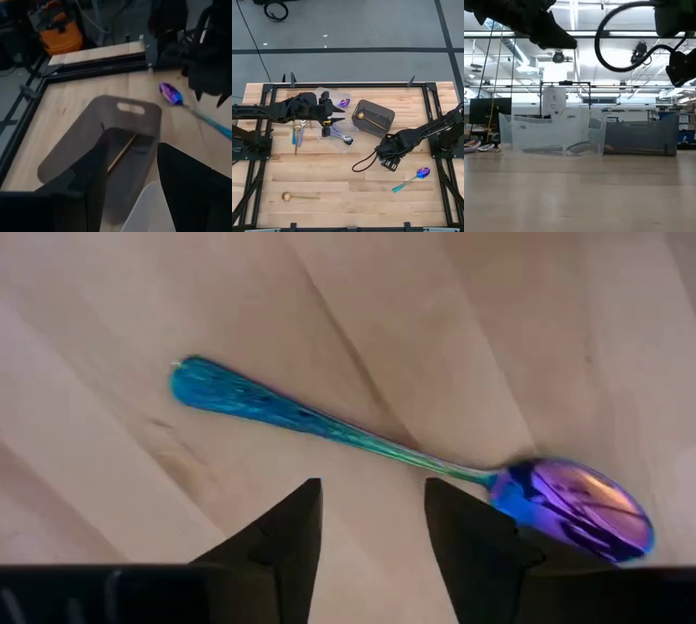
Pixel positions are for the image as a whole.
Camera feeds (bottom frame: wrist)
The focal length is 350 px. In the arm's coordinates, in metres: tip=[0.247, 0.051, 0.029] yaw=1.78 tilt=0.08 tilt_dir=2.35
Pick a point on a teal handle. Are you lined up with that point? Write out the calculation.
Teal handle: at (359, 437)
Spot straight below the gripper: (365, 445)
Gap right in the picture ≈ -0.003 m
Gap up in the picture ≈ 0.004 m
Picture right, in the arm's axes = (cos(yaw), sin(yaw)) = (cos(1.78), sin(1.78)) = (-0.208, 0.978)
Picture up, in the arm's axes = (-sin(yaw), cos(yaw)) = (-0.978, -0.208)
Move = gap right · picture right + gap up · picture up = -0.003 · (-0.208, 0.978) + 0.004 · (-0.978, -0.208) = (-0.003, -0.004) m
Goal = tip + move = (0.247, 0.051) + (-0.003, -0.004) = (0.244, 0.047) m
Length of the move = √((-0.003)² + (-0.004)²) = 0.005 m
Lined up (within 0.02 m)? 0.005 < 0.02, so yes
